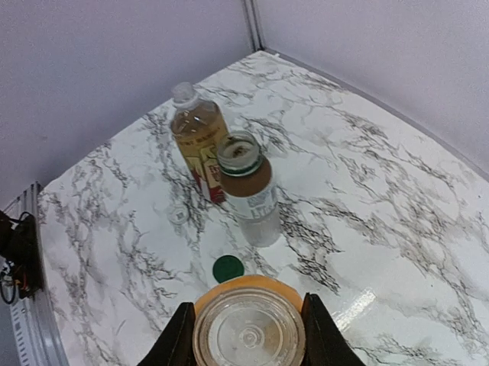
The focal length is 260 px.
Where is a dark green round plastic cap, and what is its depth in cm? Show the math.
Pixel: (228, 268)
Edge pixels: (212, 272), (241, 262)
Size in pixels = √((241 - 212)² + (272 - 262)²) = 31 px
Real size ≈ 4.0 cm
Depth = focal length · real size / size in pixels = 260 · 4.0 / 31 = 33.5 cm
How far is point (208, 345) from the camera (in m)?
0.069
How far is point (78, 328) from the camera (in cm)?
31.1
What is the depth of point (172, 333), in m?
0.067
